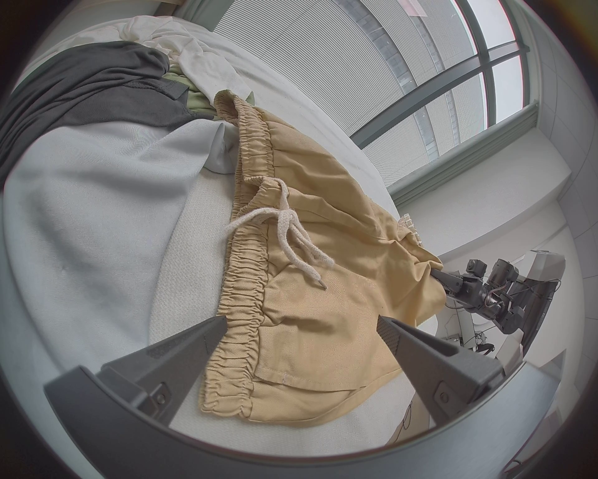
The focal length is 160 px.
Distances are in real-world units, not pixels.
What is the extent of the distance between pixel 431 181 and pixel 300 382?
85.37 inches

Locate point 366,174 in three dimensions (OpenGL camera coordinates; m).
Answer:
(0.324, 0.308, -0.699)

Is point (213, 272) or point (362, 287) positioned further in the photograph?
point (362, 287)

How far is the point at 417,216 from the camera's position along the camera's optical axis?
166.4 cm

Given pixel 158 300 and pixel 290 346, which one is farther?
pixel 290 346

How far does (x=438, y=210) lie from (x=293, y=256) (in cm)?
215.8

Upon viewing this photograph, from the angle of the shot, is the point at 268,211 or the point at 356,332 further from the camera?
the point at 356,332

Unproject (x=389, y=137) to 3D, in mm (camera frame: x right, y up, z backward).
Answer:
(797, 895, -1143)

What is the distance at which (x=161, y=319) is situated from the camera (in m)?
0.070

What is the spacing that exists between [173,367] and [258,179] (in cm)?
13.2

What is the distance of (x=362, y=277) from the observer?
22.7 cm

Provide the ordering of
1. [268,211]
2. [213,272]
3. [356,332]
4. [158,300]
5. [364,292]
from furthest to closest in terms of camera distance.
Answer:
[364,292] → [356,332] → [268,211] → [213,272] → [158,300]

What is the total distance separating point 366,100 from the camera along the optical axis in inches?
37.29

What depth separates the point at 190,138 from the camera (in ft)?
0.325

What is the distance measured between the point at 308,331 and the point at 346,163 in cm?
50.8

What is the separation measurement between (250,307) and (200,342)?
4.6 cm

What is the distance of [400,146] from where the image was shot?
122.2 cm

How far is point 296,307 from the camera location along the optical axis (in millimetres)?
127

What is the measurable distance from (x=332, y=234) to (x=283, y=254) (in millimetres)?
79

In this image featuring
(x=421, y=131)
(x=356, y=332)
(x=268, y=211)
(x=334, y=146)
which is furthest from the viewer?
(x=421, y=131)

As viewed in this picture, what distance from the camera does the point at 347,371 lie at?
131mm

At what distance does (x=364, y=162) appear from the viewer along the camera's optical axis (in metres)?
0.900

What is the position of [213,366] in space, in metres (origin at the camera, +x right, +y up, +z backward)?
(-0.052, -0.078, -0.076)
